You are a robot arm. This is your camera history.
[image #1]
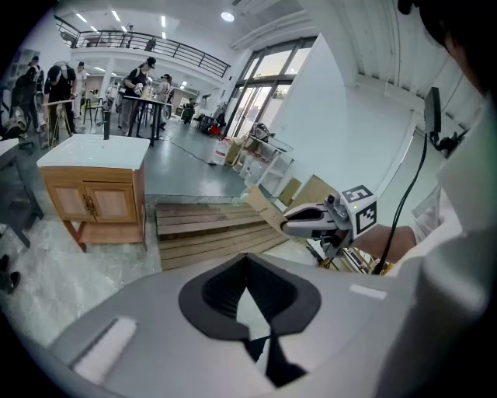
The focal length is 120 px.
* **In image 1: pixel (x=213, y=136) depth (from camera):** 4.2 m
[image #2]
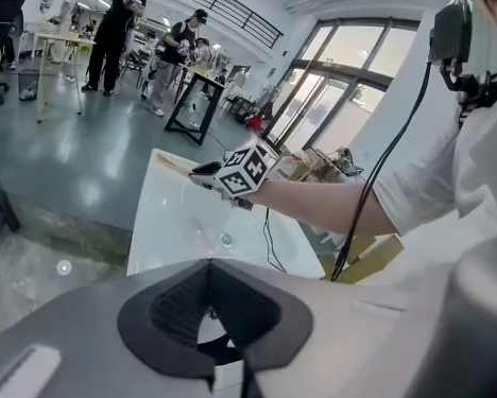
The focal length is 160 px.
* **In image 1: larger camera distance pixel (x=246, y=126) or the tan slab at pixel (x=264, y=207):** Pixel (x=246, y=126)
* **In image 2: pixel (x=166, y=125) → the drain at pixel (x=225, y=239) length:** 1.7 m
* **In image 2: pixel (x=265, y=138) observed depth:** 4.5 m
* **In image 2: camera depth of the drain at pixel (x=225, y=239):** 0.4 m
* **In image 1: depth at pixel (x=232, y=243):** 1.1 m
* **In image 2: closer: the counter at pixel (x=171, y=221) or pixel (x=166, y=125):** The counter at pixel (x=171, y=221)
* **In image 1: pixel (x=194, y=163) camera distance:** 1.8 m
